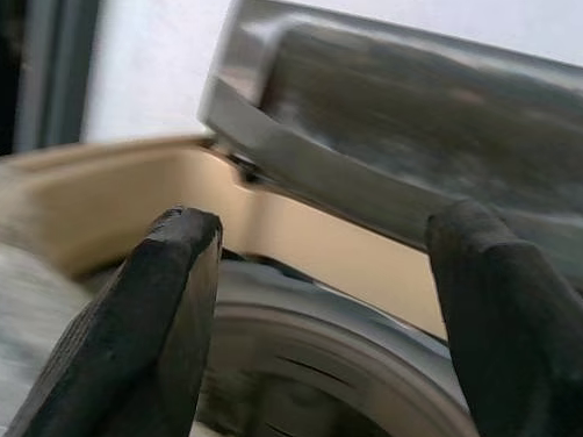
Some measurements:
**Is the distance from the camera to pixel (72, 104) greater than the distance to pixel (553, 289)?**
yes

**Is the distance from the camera to pixel (285, 236) greater than the distance to pixel (90, 8)?**
no

**Is the distance from the camera to pixel (439, 285) greater than the distance to pixel (424, 359)?**
no

